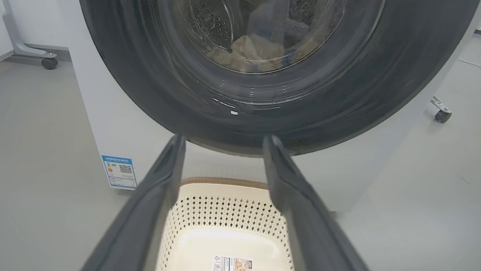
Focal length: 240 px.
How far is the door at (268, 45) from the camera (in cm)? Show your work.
Actual size ≈ 46.5 cm
Opposite edges: (94, 45), (457, 45)
Size in the image = 457 − 94 = 363 px
Distance = focal length × actual size / size in the image = 240 × 46.5 / 363 = 30.7 cm
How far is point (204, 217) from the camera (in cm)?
53.8
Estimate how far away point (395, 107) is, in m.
0.342
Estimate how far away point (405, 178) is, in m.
0.728
